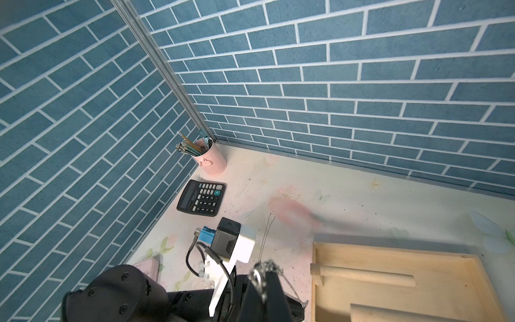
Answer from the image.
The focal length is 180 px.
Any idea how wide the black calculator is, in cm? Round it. 15
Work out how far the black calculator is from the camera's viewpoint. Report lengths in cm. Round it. 65
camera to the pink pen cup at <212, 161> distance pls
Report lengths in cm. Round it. 66
